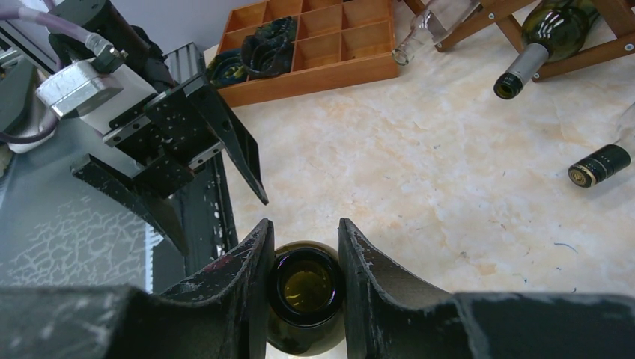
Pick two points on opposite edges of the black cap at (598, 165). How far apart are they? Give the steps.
Physical size ≈ 2.8 cm
Opposite edges: (592, 154), (606, 178)
Size in pixels = √((606 - 592)² + (178 - 154)²) = 28 px
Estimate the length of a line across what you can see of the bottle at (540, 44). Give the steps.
Physical size ≈ 6.2 cm
Opposite edges: (522, 26), (557, 61)
Size in pixels = √((557 - 522)² + (61 - 26)²) = 49 px
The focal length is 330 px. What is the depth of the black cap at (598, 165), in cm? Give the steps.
Distance = focal length · physical size / size in pixels = 330 · 2.8 / 28 = 33.0 cm
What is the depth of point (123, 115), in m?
0.27
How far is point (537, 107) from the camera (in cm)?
43.6
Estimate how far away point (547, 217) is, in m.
0.36
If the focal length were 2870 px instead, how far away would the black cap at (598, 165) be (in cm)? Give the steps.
Distance = focal length · physical size / size in pixels = 2870 · 2.8 / 28 = 287.0 cm
